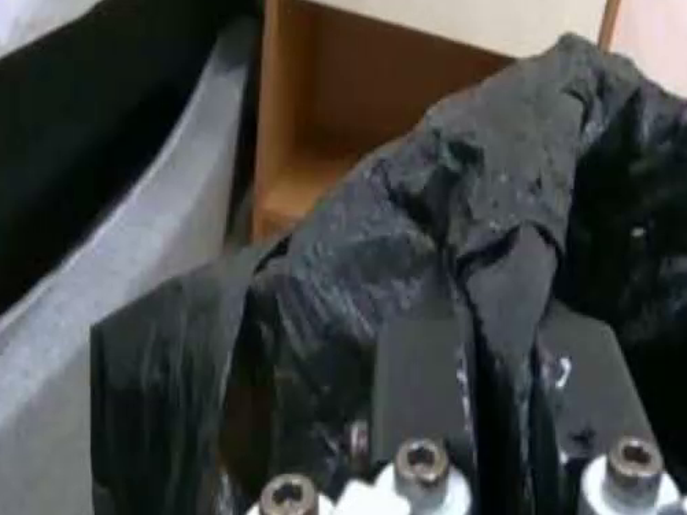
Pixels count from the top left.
How far back from the lens is the spot at pixel <313, 25>? -> 105.0 cm.
How far is the spot at pixel <535, 125> from where the picture was taken? -> 14.9 cm.
Quick one: depth of the spot at pixel <540, 354>? -> 10.8 cm.
Any idea how far the spot at pixel <88, 212> is from the spot at pixel <540, 354>? -> 50.8 cm.
